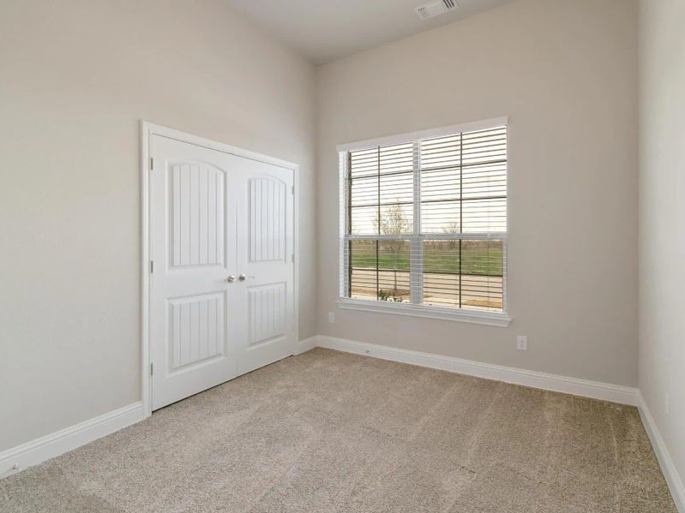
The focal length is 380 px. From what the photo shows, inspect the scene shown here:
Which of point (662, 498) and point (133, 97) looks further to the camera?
point (133, 97)

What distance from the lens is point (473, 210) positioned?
349 centimetres

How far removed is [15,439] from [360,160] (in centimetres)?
354

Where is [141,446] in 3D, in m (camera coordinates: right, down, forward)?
(-1.23, 1.16, 2.38)

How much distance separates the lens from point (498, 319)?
3.34 metres

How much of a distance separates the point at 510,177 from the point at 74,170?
323 cm

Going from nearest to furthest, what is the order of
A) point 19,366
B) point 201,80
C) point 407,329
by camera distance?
point 19,366 < point 201,80 < point 407,329

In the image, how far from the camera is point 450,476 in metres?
1.99

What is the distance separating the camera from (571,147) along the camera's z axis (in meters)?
2.98

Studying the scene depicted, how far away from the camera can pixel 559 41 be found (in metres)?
3.02

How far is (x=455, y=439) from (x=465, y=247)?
178 centimetres

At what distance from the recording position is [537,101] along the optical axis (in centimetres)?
313

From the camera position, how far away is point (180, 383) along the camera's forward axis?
3036 millimetres

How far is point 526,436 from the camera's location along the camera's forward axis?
93.1 inches

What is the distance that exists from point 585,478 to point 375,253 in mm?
2678

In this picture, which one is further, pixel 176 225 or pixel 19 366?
pixel 176 225

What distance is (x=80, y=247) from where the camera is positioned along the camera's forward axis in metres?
2.45

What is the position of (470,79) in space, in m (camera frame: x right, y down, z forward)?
(1.18, -1.63, 3.46)

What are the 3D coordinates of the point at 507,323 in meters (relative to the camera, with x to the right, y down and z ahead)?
(1.46, 0.59, 3.30)

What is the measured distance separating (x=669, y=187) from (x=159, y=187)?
3203mm

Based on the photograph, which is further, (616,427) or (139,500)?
(616,427)

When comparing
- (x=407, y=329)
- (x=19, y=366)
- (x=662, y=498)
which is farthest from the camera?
(x=407, y=329)

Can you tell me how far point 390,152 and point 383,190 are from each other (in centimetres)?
41
